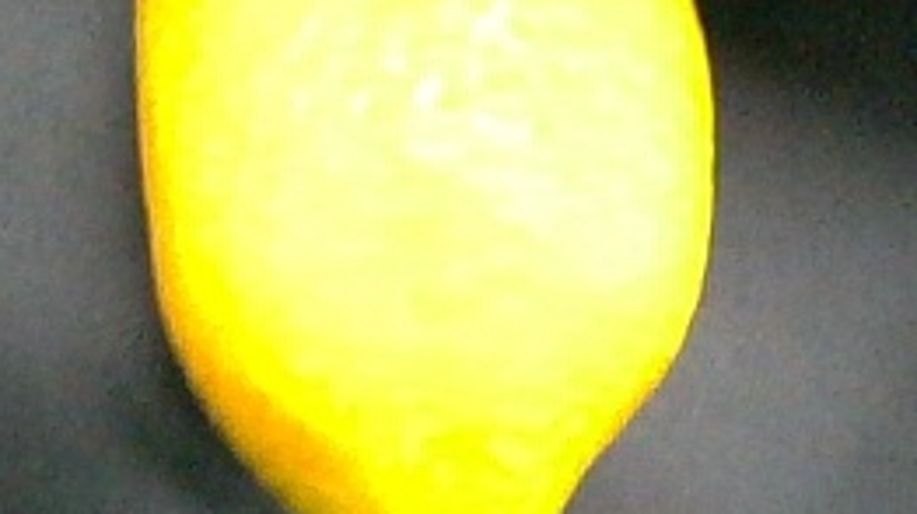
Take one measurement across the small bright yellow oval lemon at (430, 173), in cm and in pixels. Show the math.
Physical size ≈ 5.7 cm
Edges: (141, 173), (715, 173)
Apparent size = 715 − 141 = 574 px
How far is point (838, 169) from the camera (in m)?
0.187
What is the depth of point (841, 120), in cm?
18.8
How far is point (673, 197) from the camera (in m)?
0.129
